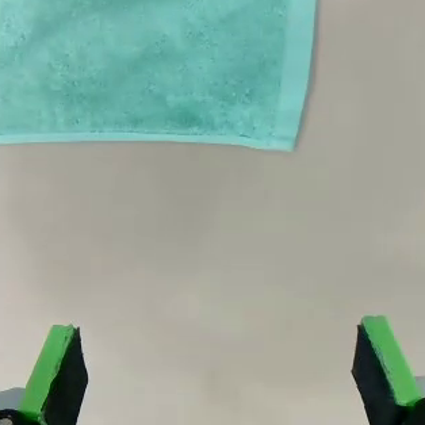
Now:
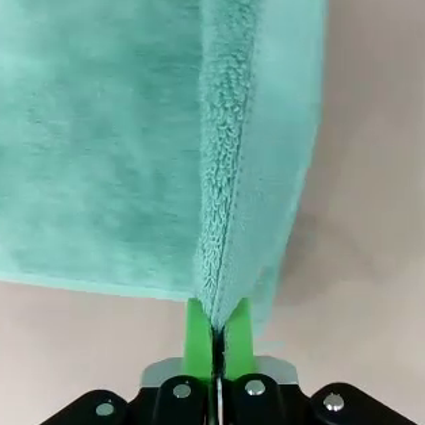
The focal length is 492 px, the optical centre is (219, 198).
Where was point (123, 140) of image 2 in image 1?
[64, 33]
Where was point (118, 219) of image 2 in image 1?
[62, 86]
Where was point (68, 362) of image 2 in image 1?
[32, 203]
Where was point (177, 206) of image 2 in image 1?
[99, 71]
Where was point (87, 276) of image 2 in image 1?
[43, 130]
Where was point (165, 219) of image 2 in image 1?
[92, 81]
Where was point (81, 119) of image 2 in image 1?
[39, 23]
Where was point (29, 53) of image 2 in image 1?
out of view
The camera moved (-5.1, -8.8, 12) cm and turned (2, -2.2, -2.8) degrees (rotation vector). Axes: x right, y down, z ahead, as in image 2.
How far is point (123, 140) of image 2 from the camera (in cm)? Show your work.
Match in image 1: (64, 33)
Lens distortion: too large to triangulate
Depth by eye ≈ 22.4 cm
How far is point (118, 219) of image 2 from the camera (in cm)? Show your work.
Match in image 1: (62, 86)
Lens distortion: too large to triangulate
Depth by eye ≈ 23.7 cm
